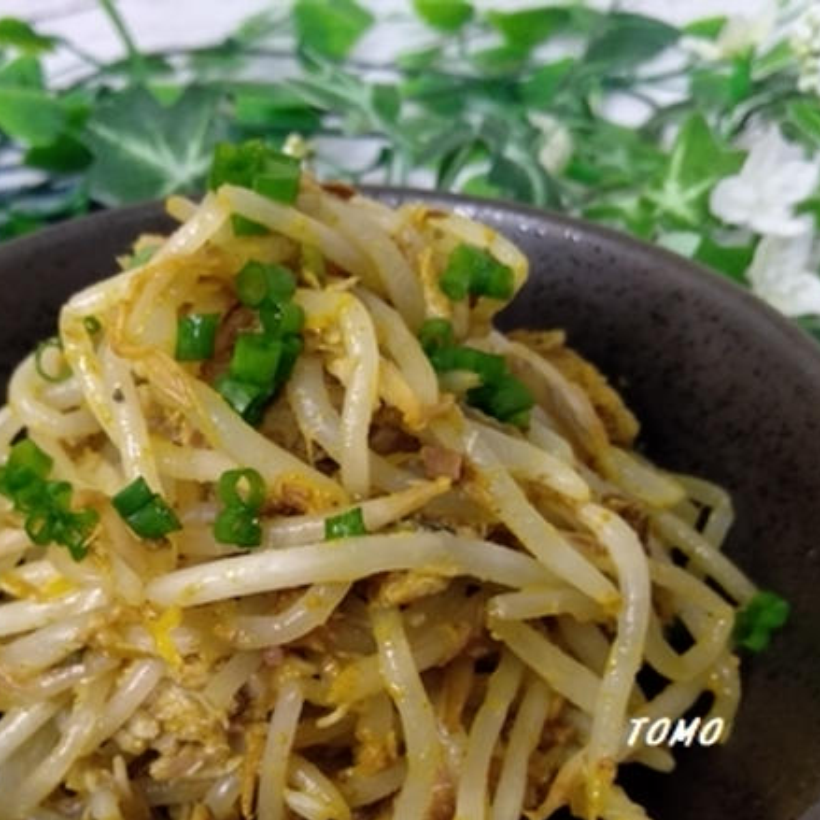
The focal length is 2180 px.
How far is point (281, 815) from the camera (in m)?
0.303
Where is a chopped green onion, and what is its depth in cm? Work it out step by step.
Location: (484, 367)
Edge pixels: (423, 325), (529, 419)
Size in pixels = sqrt((529 - 423)^2 + (419 - 325)^2) = 142 px
Actual size: about 2.0 cm
Depth = focal length * actual size / size in pixels = 2180 * 2.0 / 142 = 30.7 cm
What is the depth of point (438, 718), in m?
0.305
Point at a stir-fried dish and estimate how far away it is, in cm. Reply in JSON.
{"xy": [314, 583], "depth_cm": 29.3}
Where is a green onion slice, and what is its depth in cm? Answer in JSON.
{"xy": [475, 275], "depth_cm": 30.9}
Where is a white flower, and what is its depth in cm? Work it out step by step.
Location: (768, 187)
Edge pixels: (733, 223), (802, 152)
Size in pixels = sqrt((802 - 733)^2 + (223 - 152)^2) = 99 px
Actual size: about 1.8 cm
Depth = focal length * actual size / size in pixels = 2180 * 1.8 / 99 = 39.6 cm
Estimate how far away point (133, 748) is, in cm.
30.8
